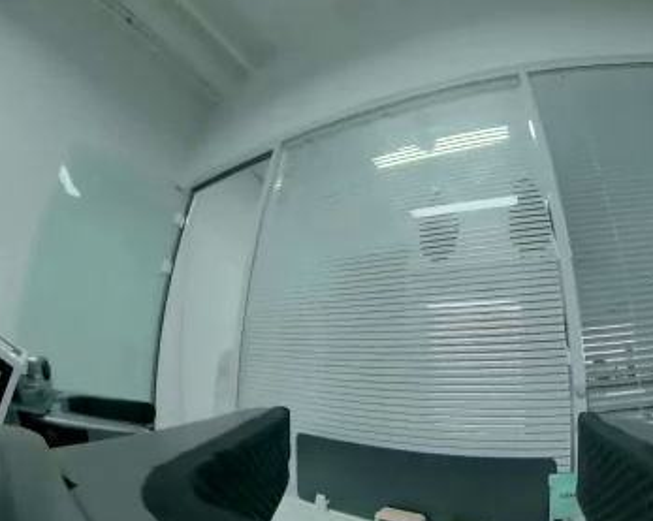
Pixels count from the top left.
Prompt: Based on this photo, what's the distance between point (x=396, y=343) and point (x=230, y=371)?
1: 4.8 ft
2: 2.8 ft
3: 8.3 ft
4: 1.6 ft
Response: 2: 2.8 ft

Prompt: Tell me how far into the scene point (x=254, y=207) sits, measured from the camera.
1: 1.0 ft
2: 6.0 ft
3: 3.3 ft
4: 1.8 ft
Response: 2: 6.0 ft

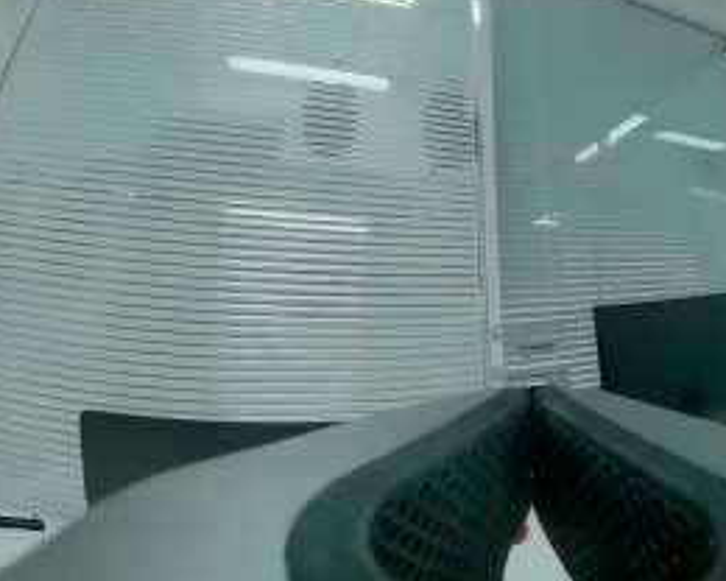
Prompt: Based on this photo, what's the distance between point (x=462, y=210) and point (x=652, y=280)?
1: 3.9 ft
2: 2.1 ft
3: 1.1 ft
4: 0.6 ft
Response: 2: 2.1 ft

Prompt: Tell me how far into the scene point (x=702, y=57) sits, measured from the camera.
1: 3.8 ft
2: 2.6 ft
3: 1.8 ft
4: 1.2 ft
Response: 1: 3.8 ft

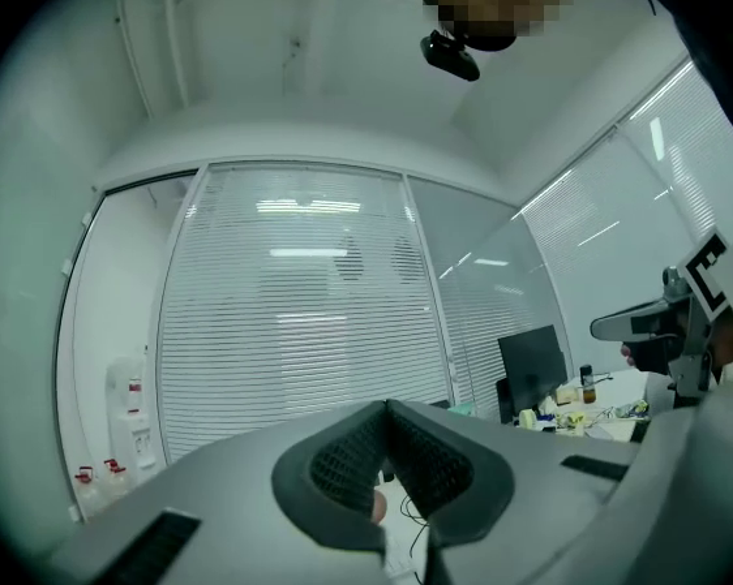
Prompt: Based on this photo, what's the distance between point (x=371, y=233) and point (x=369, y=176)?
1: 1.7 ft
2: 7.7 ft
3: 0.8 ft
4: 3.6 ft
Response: 1: 1.7 ft

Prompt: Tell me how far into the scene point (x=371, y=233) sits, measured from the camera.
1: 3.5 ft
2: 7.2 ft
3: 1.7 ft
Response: 1: 3.5 ft

